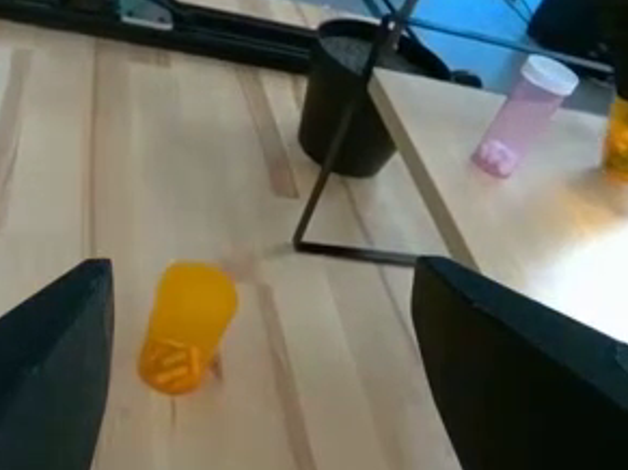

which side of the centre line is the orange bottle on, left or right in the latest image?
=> left
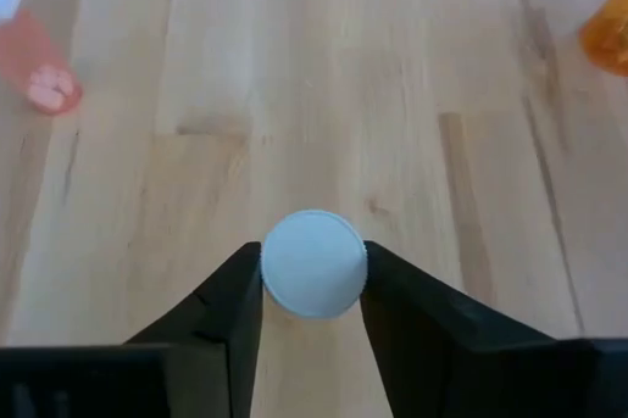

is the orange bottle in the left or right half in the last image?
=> right
